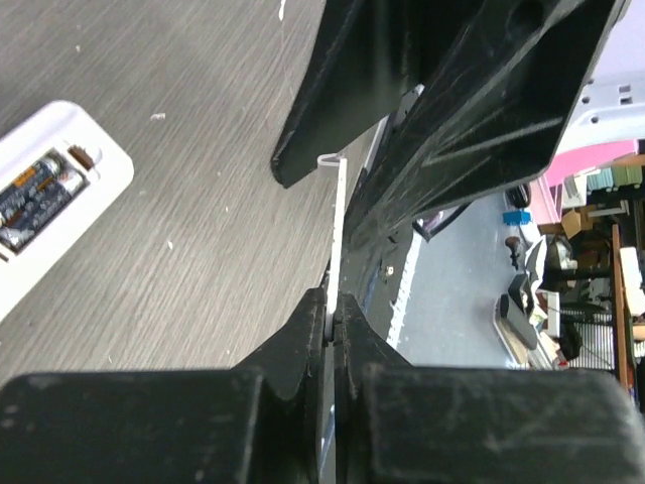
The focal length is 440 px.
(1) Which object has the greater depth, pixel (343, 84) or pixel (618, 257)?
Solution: Pixel (618, 257).
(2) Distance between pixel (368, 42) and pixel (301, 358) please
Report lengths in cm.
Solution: ~10.9 centimetres
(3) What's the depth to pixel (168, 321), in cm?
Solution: Depth: 25.2 centimetres.
